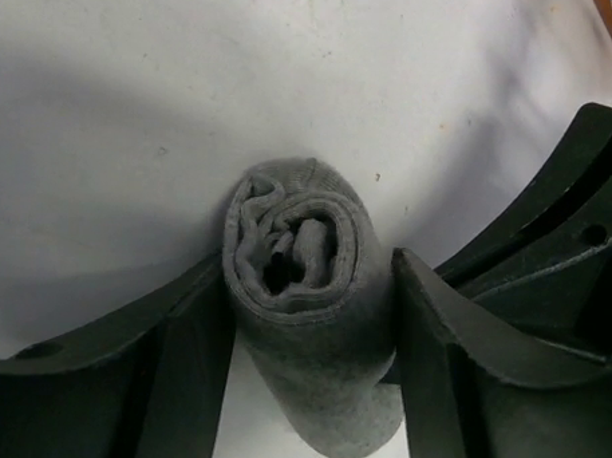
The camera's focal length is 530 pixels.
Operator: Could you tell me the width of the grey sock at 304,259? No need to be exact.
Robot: About 4 cm
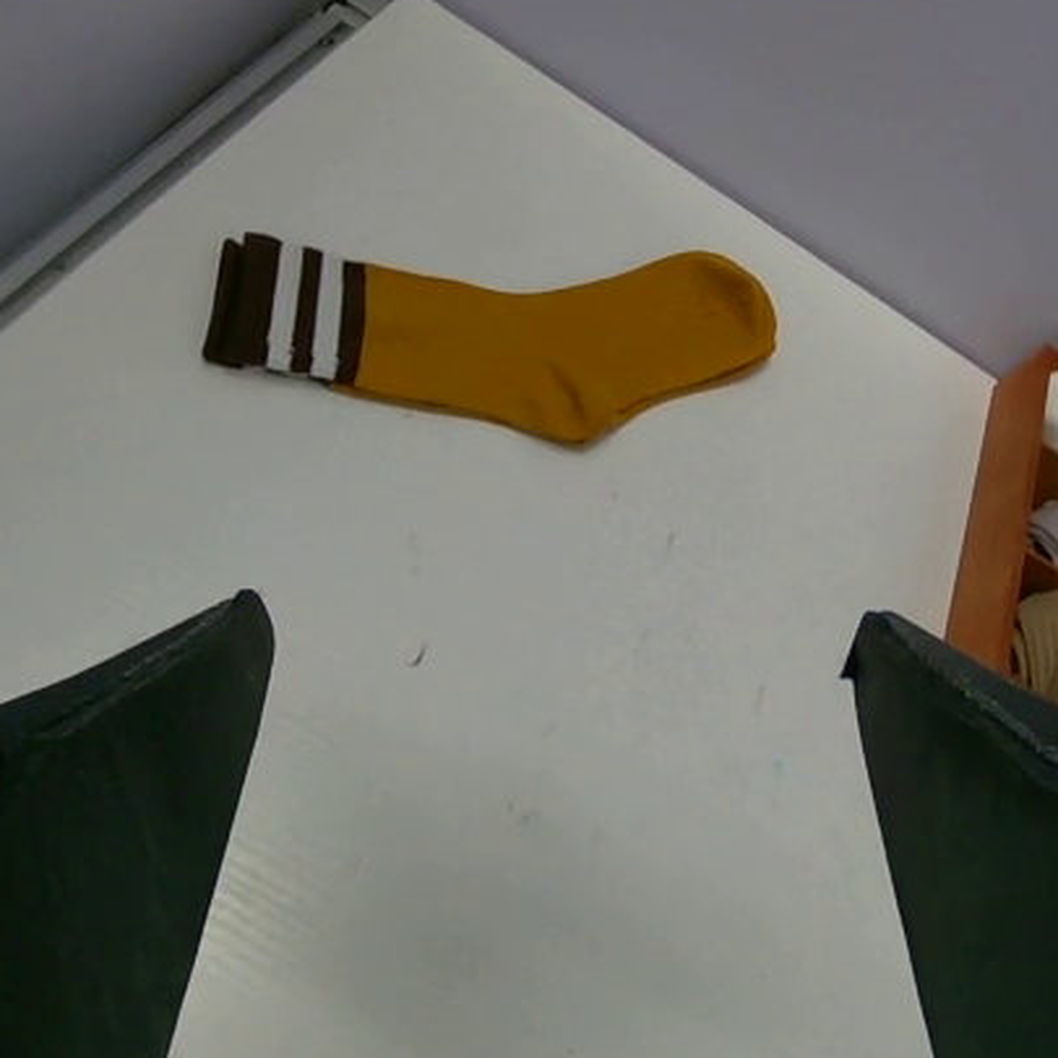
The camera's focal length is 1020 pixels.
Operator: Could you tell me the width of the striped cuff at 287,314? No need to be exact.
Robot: About 7 cm
